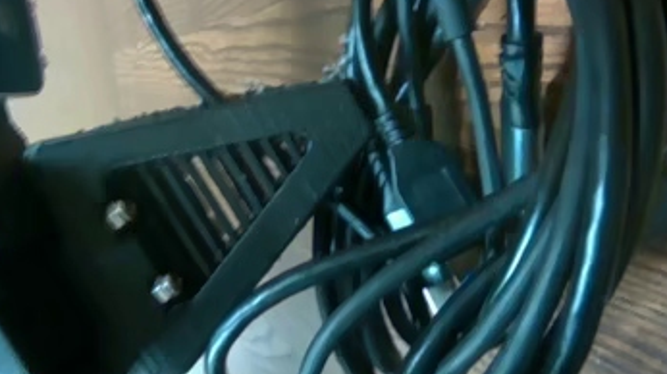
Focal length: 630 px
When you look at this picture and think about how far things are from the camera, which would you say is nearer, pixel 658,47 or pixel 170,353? pixel 658,47
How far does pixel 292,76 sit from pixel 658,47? 6.9 inches
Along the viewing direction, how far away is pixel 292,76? 10.0 inches
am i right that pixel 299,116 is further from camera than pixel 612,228 yes
